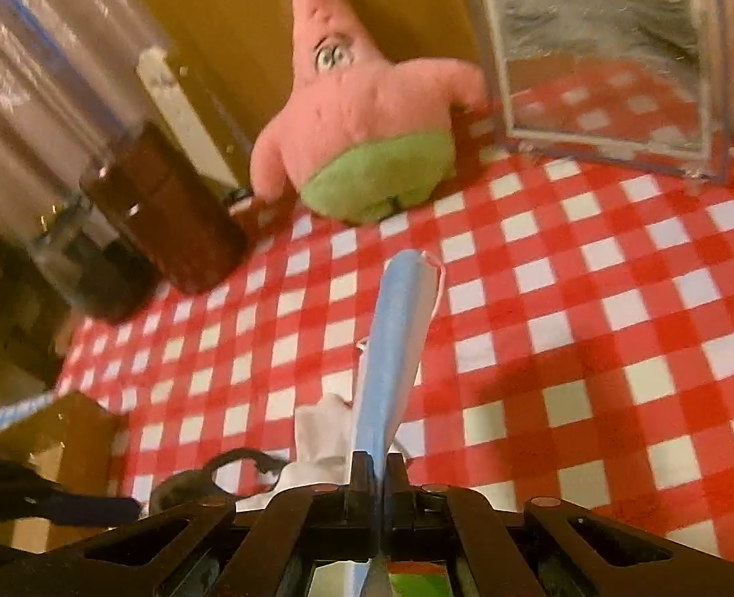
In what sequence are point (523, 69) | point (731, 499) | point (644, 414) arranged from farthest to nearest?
point (523, 69)
point (644, 414)
point (731, 499)

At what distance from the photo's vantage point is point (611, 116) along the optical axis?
36.4 cm

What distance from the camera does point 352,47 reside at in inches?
17.43

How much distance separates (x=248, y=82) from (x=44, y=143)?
4.704ft

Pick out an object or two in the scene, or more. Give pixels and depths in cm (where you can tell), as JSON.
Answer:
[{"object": "blue face mask", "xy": [392, 343]}, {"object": "tabletop", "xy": [681, 350], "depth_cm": 27.1}]

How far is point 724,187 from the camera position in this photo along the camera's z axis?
0.322 metres

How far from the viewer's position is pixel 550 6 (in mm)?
338

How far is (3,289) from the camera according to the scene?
1.891 meters

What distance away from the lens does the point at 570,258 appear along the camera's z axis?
14.02 inches

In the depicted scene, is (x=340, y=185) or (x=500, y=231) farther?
(x=340, y=185)

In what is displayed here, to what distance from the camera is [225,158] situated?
1.073 m

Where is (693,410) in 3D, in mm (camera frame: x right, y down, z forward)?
(190, 61, 245)

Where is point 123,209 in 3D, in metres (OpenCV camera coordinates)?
(-0.258, -0.099, 0.491)

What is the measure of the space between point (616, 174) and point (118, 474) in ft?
1.797

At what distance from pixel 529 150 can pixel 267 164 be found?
0.249 metres

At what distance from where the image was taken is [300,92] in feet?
1.474

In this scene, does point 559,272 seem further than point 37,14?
No
